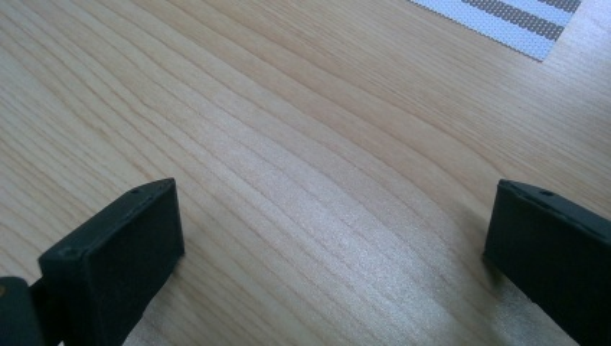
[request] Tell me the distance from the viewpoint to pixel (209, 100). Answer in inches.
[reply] 4.9 in
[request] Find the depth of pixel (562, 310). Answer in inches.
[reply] 2.6 in
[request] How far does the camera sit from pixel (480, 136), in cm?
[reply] 11.6 cm
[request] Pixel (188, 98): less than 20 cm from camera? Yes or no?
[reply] Yes
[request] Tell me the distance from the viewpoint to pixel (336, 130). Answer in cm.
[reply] 11.7 cm
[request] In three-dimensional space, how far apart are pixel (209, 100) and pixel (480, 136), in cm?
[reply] 10.4 cm
